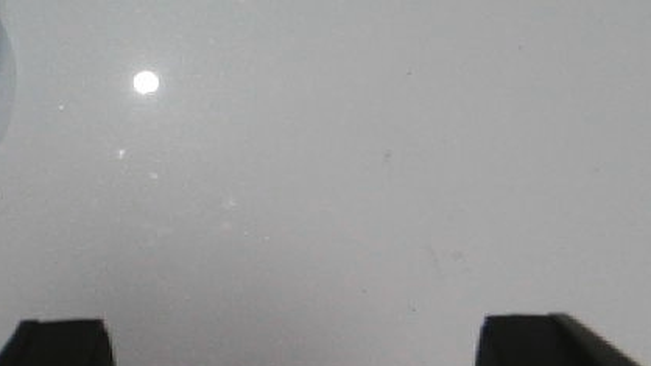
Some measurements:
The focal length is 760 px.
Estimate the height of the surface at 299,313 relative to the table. roughly 0 mm
